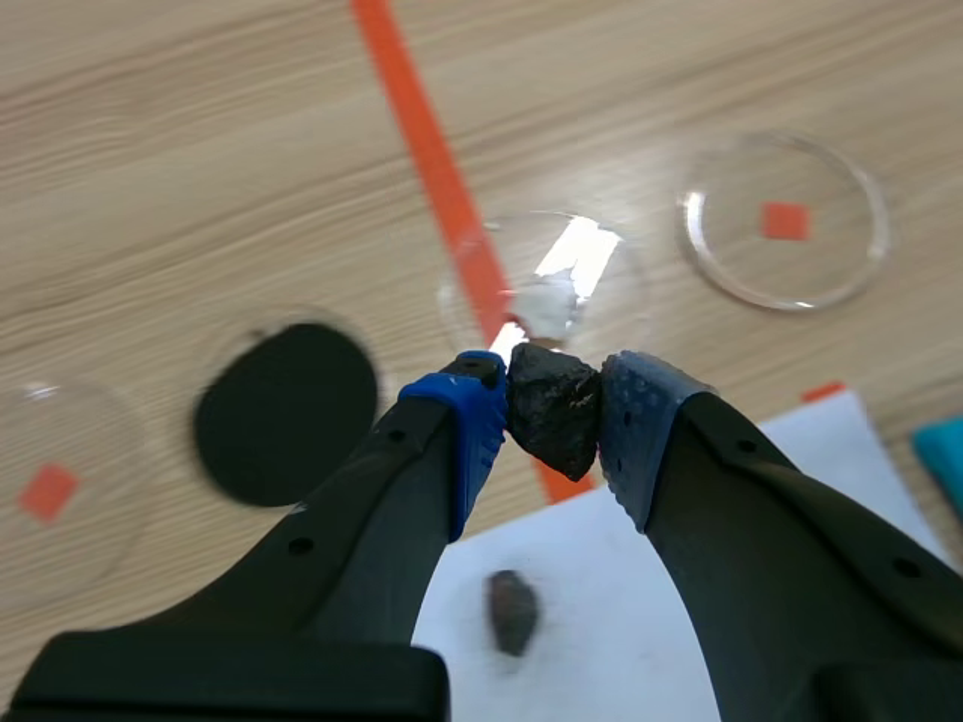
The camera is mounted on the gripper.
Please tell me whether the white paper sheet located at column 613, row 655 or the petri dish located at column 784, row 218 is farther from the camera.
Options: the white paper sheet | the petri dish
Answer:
the petri dish
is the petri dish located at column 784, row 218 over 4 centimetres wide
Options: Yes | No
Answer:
Yes
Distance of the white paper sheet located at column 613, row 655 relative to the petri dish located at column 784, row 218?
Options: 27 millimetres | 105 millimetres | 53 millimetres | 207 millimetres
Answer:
207 millimetres
